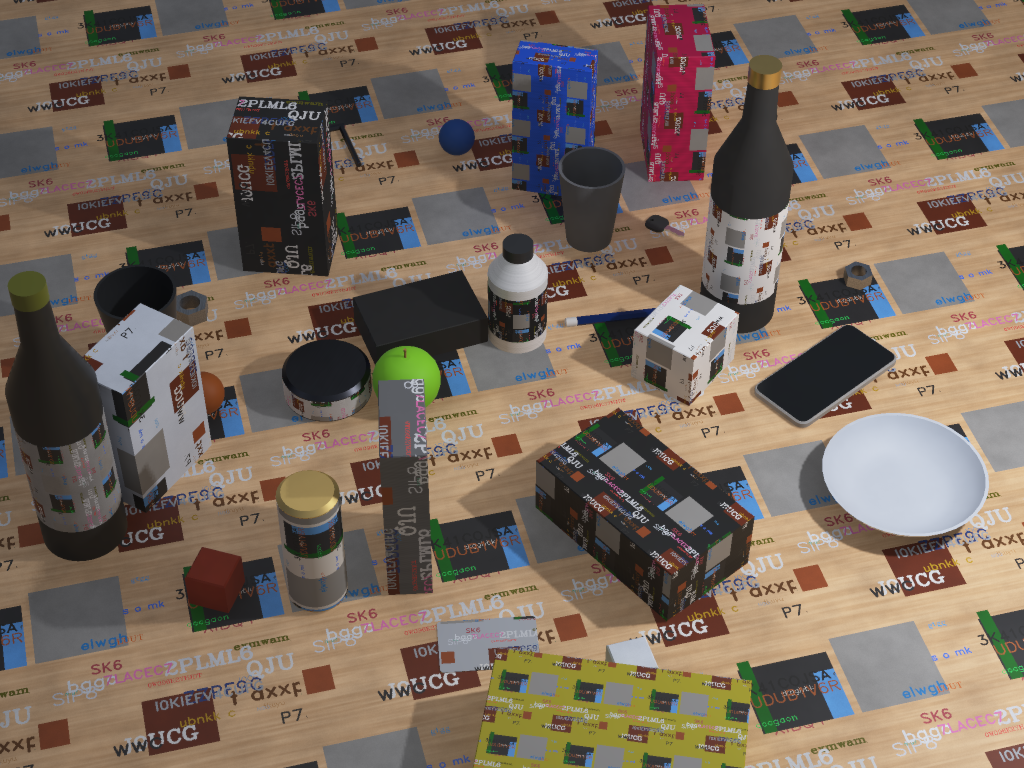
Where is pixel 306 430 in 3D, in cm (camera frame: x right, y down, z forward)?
(-19.6, 4.4, 182.2)

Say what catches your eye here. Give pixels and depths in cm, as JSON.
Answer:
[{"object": "bottle", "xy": [749, 205], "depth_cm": 180.0}]

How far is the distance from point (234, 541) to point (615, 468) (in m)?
0.350

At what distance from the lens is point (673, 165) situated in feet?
6.788

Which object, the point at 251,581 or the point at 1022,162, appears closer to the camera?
the point at 251,581

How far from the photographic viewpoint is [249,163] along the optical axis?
6.154 ft

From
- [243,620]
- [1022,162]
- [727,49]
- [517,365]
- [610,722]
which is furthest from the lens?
[727,49]

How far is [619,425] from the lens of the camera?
1740 mm

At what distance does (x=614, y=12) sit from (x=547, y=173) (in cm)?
35.4

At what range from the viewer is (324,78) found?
221.3 centimetres

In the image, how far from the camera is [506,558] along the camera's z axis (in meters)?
1.714

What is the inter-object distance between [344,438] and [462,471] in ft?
0.394

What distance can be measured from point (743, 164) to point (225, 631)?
63.6cm

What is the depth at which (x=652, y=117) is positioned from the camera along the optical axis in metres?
2.027

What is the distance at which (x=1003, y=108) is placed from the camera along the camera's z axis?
2.179m

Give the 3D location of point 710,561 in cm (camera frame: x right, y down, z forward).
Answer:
(17.2, 15.4, 165.5)

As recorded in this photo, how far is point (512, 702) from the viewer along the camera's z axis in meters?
1.534

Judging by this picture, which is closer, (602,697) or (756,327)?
(602,697)
